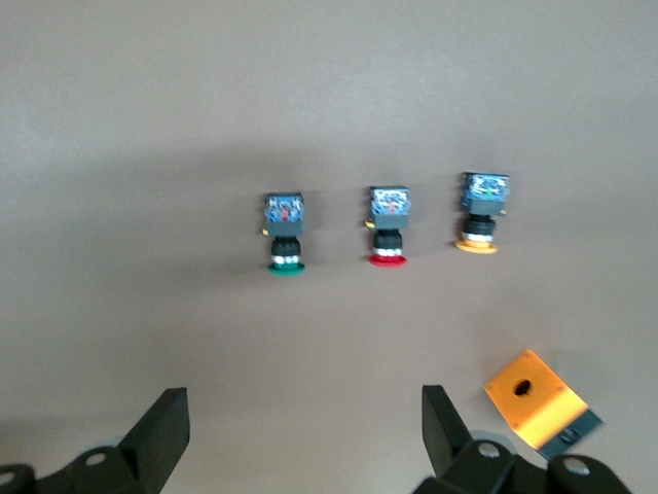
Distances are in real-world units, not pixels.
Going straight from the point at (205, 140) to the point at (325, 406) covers 32.0 centimeters.
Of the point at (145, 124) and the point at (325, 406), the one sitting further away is the point at (325, 406).
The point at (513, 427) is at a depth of 40.6 centimeters.
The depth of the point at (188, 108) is 36.3 centimeters.
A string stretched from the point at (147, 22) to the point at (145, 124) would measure 8.5 centimeters.
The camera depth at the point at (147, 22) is 34.1 centimeters.
